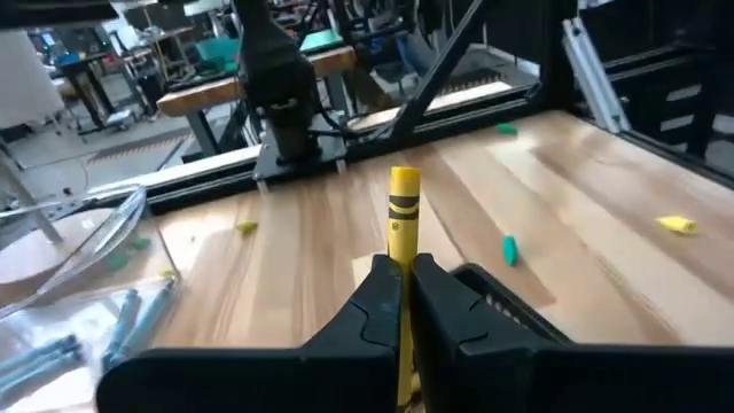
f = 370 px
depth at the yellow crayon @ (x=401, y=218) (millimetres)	101
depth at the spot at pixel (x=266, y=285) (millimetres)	336
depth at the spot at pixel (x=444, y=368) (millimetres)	68
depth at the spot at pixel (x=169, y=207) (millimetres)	516
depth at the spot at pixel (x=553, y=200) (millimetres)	349
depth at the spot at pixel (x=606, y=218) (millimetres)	311
